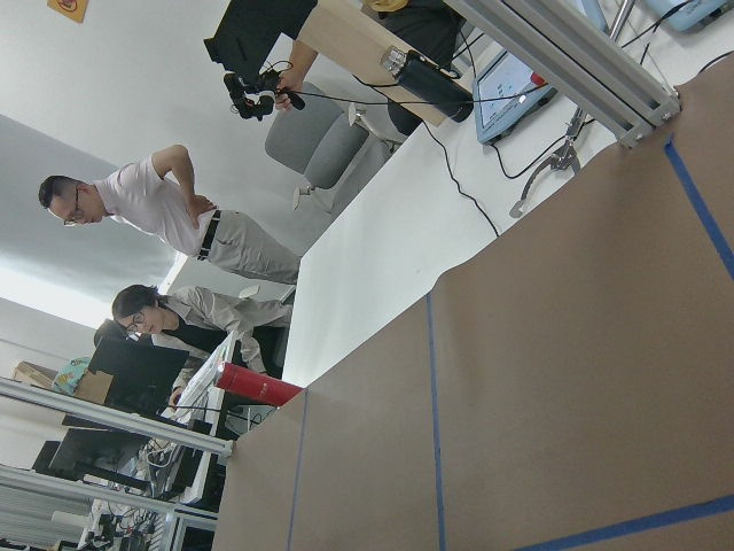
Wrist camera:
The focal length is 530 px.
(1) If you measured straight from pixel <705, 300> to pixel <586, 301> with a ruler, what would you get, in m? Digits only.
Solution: 0.126
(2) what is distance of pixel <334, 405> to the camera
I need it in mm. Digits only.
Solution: 972
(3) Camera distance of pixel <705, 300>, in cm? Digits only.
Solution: 46.0
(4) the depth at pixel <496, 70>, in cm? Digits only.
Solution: 110.8
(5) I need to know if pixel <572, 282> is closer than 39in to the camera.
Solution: yes
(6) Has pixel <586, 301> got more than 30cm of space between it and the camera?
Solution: yes
